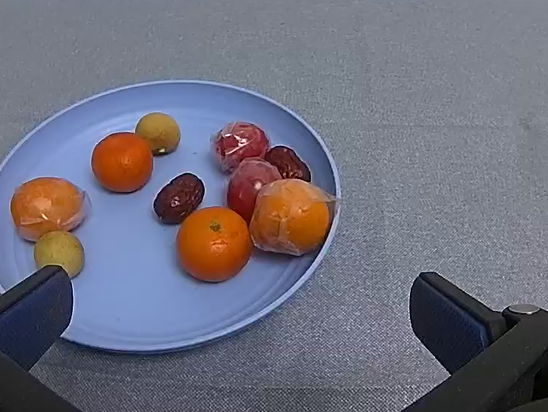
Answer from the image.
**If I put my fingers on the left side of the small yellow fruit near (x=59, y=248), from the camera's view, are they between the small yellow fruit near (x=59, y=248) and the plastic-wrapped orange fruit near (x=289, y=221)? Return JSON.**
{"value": "no"}

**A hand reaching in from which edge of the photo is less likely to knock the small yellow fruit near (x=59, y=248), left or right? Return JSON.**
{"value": "right"}

